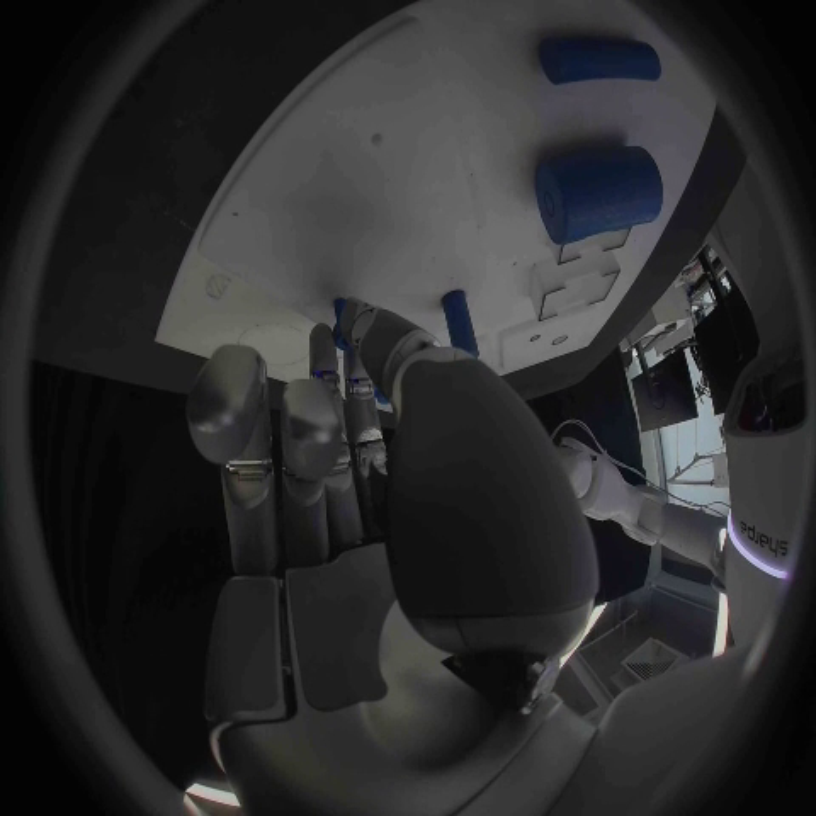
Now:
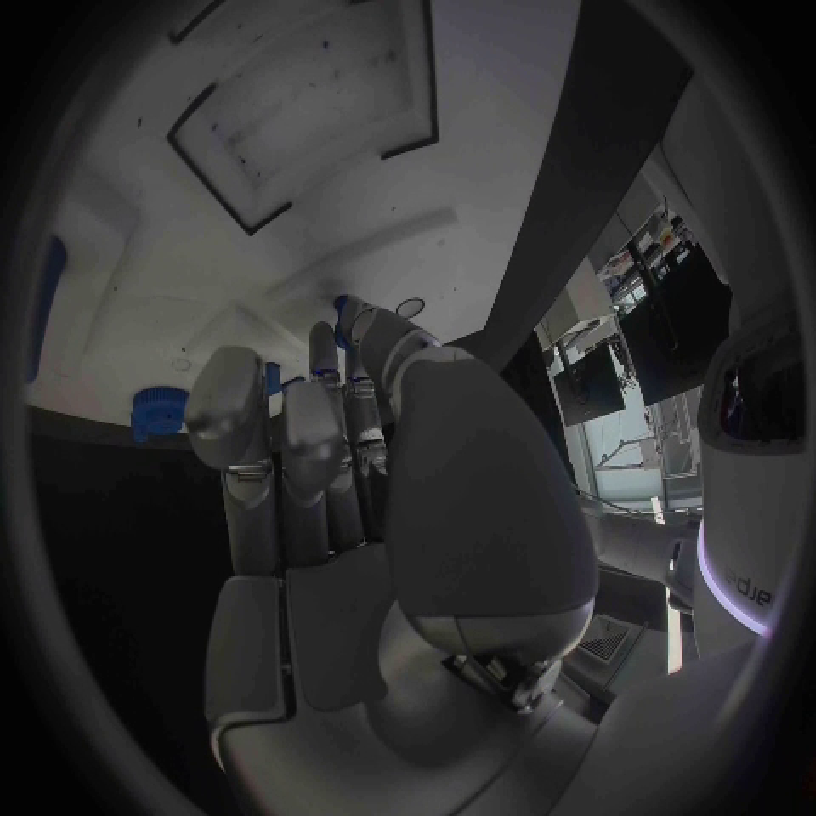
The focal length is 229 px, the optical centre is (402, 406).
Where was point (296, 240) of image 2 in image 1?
[532, 312]
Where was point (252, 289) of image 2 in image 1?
[500, 328]
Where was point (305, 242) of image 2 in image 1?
[534, 313]
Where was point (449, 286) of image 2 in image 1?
[580, 329]
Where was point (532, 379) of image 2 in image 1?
[611, 381]
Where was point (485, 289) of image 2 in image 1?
[595, 327]
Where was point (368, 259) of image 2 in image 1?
[556, 322]
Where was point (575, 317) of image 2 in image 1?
[653, 320]
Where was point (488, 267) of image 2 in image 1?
[600, 318]
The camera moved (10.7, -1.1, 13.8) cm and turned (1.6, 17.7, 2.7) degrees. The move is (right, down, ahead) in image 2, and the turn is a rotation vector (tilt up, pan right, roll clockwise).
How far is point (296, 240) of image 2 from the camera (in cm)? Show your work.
Same point in image 1: (532, 312)
Lens distortion: too large to triangulate
Depth ≈ 8.8 cm
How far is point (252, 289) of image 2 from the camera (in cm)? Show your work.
Same point in image 1: (500, 328)
Lens distortion: too large to triangulate
Depth ≈ 10.0 cm
